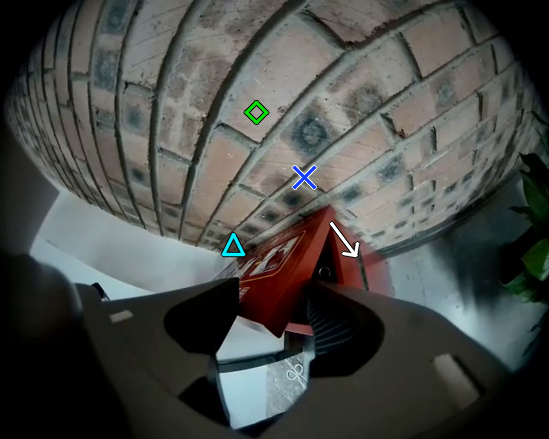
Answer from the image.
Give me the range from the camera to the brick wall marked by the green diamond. 101 mm
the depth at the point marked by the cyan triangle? 384 mm
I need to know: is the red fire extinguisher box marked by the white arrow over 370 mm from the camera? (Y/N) N
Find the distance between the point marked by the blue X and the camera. 167 mm
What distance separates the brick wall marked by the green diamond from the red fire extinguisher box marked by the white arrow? 267 mm
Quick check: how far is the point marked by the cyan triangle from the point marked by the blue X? 306 mm
